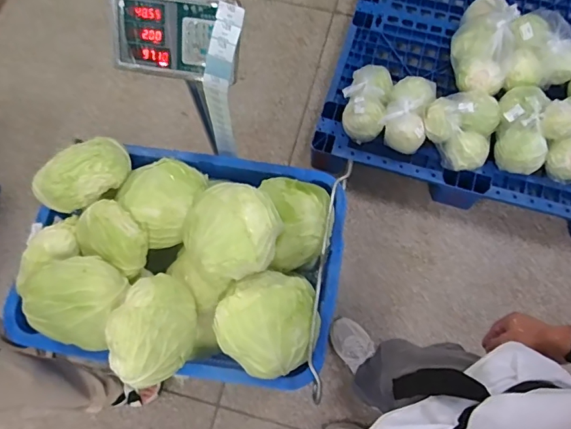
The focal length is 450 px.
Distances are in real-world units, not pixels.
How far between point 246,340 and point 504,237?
0.98 m

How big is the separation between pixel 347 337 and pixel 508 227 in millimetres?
626

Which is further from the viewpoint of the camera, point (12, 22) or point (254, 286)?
point (12, 22)

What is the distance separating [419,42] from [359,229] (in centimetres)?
69.0

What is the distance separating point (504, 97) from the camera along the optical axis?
1.33 meters

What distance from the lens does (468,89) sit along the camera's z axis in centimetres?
130.9

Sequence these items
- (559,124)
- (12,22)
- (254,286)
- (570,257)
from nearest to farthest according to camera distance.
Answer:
(254,286) < (559,124) < (570,257) < (12,22)

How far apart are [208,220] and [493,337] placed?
0.52 meters

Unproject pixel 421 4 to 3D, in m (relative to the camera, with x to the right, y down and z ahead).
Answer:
(0.480, -0.743, 1.576)

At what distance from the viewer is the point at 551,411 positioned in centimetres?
36.6

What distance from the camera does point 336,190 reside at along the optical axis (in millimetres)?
956

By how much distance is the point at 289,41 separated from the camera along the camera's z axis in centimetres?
170.6

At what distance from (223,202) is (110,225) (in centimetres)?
22.3

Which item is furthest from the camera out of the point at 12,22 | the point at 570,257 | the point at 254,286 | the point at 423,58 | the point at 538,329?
the point at 12,22

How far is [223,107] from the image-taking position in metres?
0.90

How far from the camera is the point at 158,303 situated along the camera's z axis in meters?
0.79

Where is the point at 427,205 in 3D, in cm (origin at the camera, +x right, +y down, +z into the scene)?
(47.1, -3.1, 147.7)

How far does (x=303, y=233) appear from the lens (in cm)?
90.9

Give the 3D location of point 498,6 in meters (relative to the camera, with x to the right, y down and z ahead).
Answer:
(0.653, -0.637, 1.364)

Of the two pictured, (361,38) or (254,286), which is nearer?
(254,286)

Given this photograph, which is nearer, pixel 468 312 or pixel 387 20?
pixel 468 312

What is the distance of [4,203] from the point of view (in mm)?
1582

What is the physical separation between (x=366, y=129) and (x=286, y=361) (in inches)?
30.33
